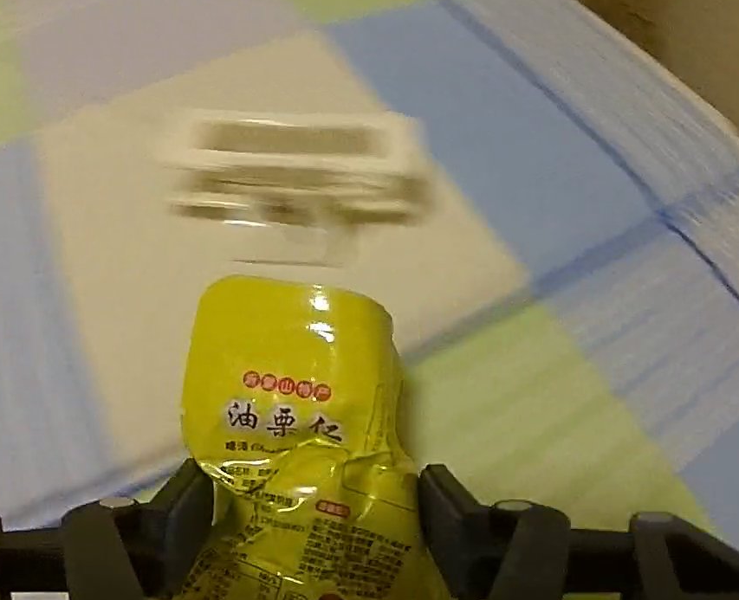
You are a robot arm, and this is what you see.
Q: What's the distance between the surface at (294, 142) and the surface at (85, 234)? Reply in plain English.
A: 8.2 cm
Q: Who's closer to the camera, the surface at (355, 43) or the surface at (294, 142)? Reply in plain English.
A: The surface at (294, 142) sits closer.
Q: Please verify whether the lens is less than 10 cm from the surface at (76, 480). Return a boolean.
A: False
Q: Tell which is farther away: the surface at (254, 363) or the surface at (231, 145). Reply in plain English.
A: The surface at (231, 145) is more distant.
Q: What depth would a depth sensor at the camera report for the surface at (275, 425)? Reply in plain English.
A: Roughly 13.4 cm from the viewpoint.
